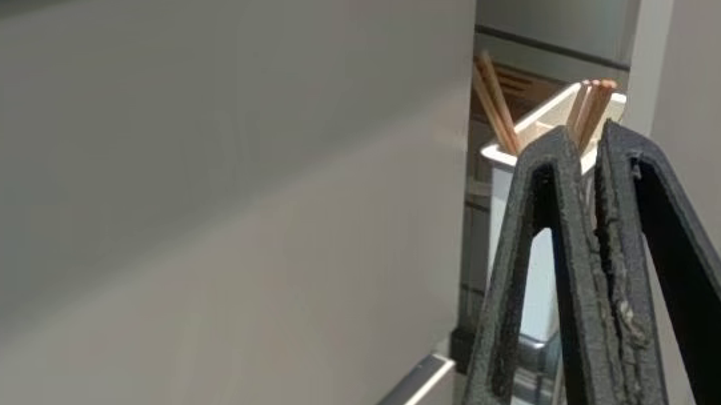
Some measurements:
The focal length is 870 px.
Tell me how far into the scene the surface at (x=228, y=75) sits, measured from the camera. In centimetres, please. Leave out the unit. 40.3
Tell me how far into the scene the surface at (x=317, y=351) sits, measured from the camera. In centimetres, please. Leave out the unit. 52.7
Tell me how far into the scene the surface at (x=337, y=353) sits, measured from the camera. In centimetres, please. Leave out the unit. 54.7
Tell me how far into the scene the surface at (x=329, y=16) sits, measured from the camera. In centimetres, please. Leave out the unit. 44.0
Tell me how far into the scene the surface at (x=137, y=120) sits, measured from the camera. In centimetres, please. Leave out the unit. 37.3
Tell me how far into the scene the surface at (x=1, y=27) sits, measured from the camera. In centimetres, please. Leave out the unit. 31.7
